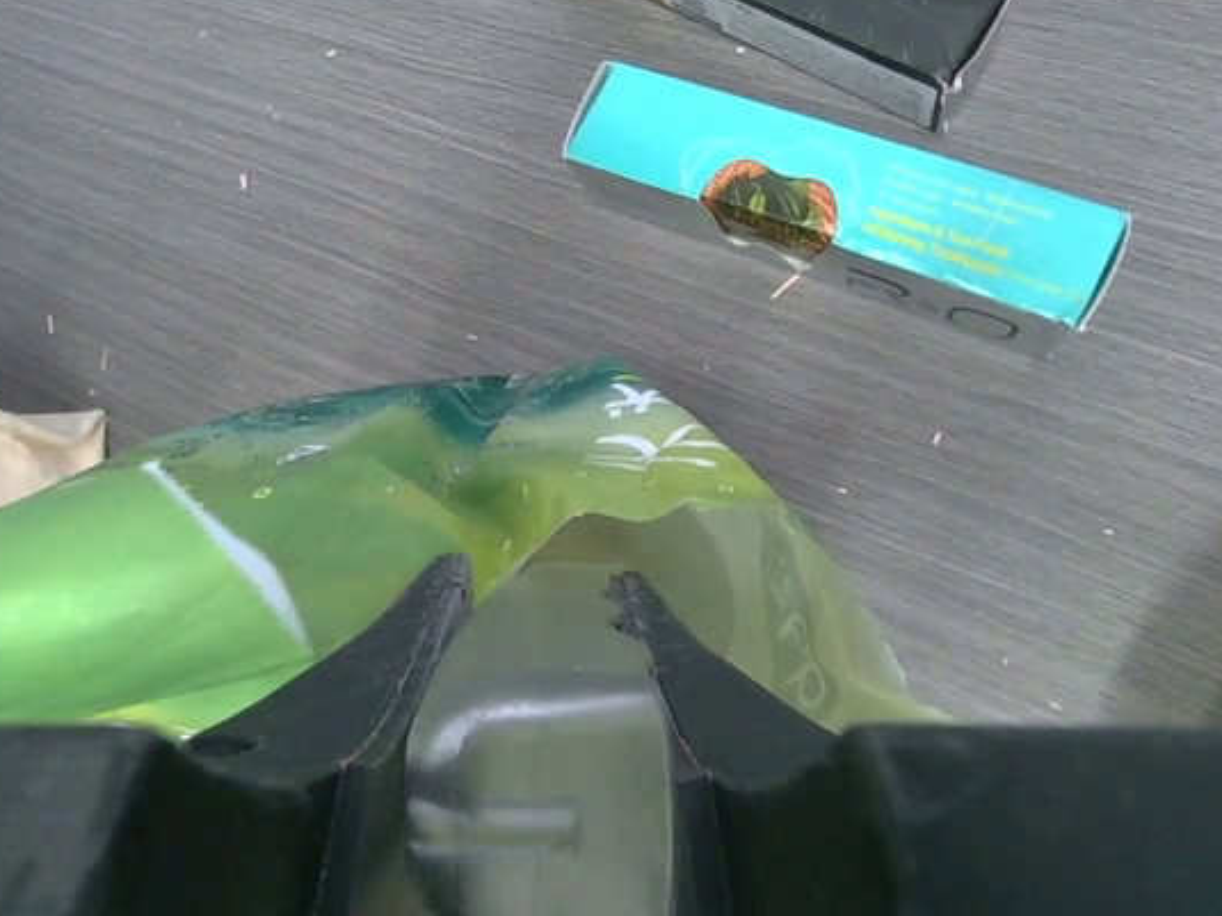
The teal box is approximately 51 mm in width.
The teal box appears at a camera distance of 287 mm.
At its longest, the teal box measures roughly 189 mm.
